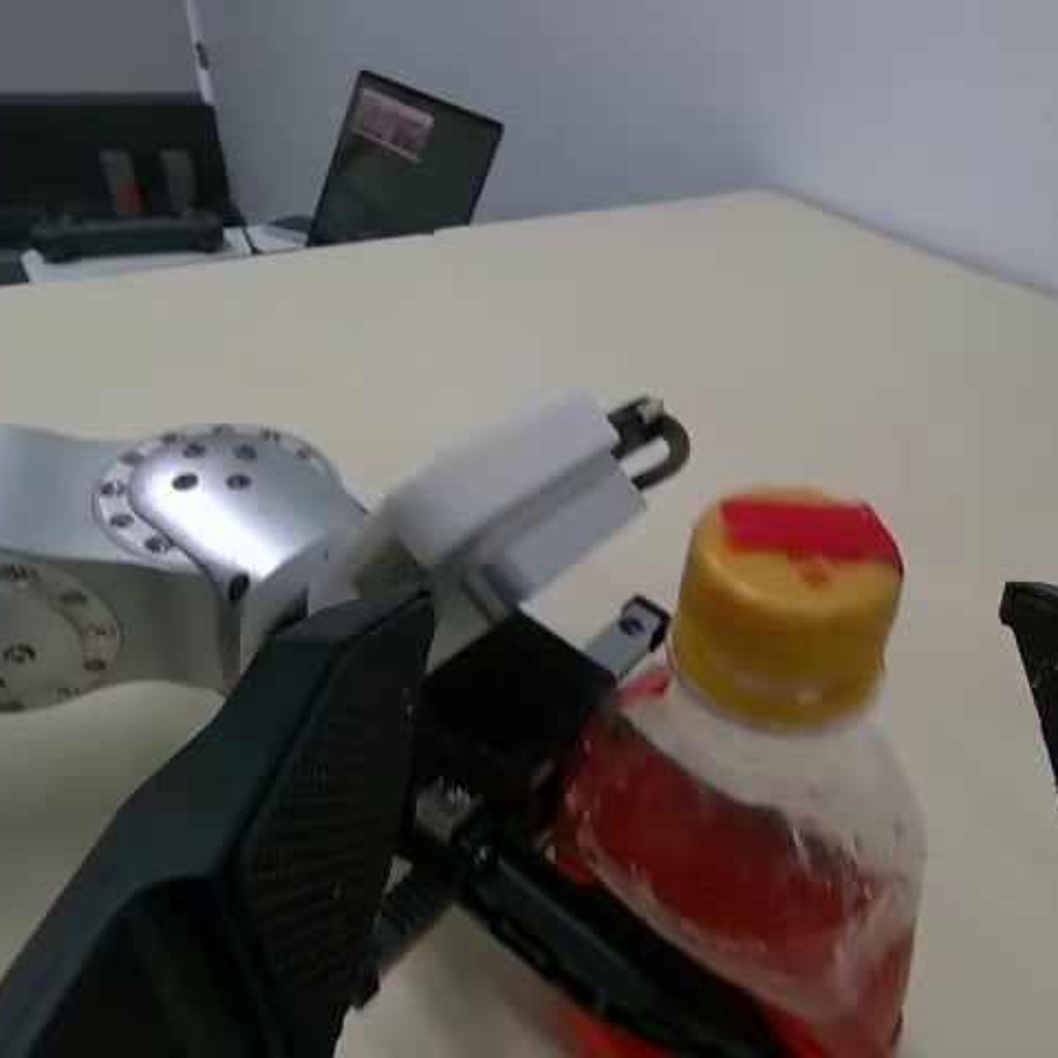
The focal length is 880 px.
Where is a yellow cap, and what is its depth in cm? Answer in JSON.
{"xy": [781, 633], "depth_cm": 10.8}
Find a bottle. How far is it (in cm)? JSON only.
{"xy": [741, 805], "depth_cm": 13.1}
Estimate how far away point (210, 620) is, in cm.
20.3
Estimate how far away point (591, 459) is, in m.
0.14
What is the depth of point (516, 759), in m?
0.17
